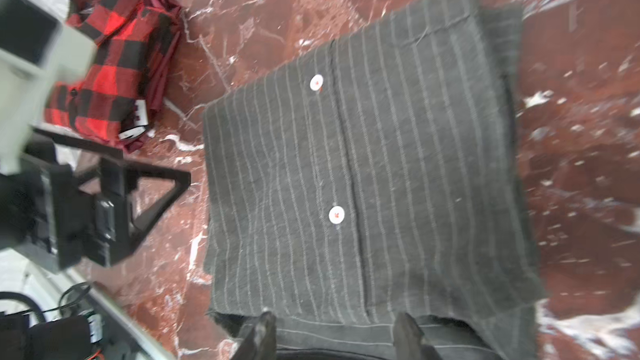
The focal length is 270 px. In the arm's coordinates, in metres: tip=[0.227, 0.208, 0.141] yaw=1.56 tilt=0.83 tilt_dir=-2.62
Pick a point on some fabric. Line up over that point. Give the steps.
Fabric: at (393, 145)
Spot straight below the gripper: (398, 284)
Error right in the image ≈ 0.002 m
Error up in the image ≈ 0.085 m
Image right, in the arm's axes = (cos(yaw), sin(yaw)) = (cos(1.56), sin(1.56)) = (0.011, 1.000)
Image up, in the arm's axes = (-sin(yaw), cos(yaw)) = (-1.000, 0.011)
Move = error right * image right + error up * image up = 0.002 * (0.011, 1.000) + 0.085 * (-1.000, 0.011) = (-0.085, 0.003) m
Target = tip + move = (0.227, 0.208) + (-0.085, 0.003) = (0.142, 0.211) m
Distance to move = sqrt((-0.085)^2 + 0.003^2) = 0.085 m
Lined up before moving (within 0.02 m)? 0.085 >= 0.02, so no
